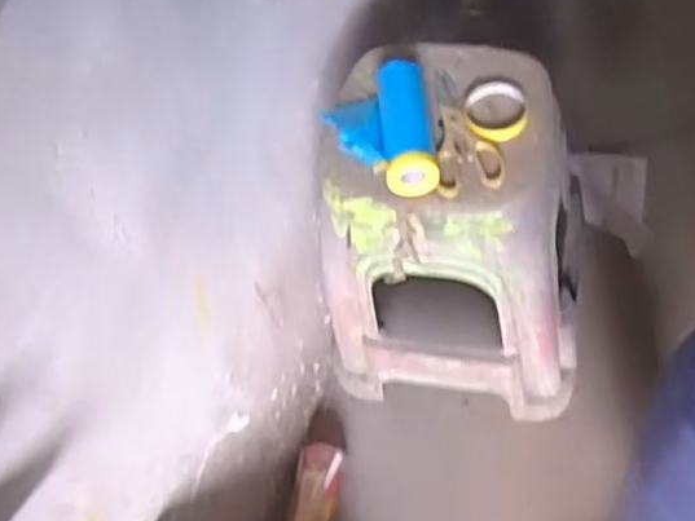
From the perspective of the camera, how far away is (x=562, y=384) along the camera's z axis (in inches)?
52.09

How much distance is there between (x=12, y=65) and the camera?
2.158 ft

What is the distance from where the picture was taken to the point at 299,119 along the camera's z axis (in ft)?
4.073

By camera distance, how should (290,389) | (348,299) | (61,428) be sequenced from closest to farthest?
(61,428)
(348,299)
(290,389)

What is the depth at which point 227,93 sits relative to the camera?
3.572 ft

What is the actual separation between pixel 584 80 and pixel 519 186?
131.8 centimetres

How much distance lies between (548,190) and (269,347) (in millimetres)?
492

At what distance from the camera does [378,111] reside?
1.059 metres

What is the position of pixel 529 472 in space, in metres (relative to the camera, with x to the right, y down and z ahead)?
(0.304, 0.339, 1.345)

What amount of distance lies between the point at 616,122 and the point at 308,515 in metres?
1.415

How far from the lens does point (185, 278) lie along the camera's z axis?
1008 mm

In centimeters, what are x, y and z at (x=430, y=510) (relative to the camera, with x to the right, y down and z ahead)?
(14.0, 38.6, 133.5)

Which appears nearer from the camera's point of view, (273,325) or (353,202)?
(353,202)

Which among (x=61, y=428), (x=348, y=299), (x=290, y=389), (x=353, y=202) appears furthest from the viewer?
(x=290, y=389)

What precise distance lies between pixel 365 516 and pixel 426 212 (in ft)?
1.886

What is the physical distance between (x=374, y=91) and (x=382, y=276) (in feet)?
0.854

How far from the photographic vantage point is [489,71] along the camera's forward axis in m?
1.071

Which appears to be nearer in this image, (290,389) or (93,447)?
(93,447)

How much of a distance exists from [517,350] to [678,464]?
0.636 metres

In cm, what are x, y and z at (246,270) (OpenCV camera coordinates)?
(-13.3, 0.8, 115.7)

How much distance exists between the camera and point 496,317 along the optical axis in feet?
3.911

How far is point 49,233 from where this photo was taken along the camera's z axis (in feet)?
2.434

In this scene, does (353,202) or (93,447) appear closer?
(93,447)
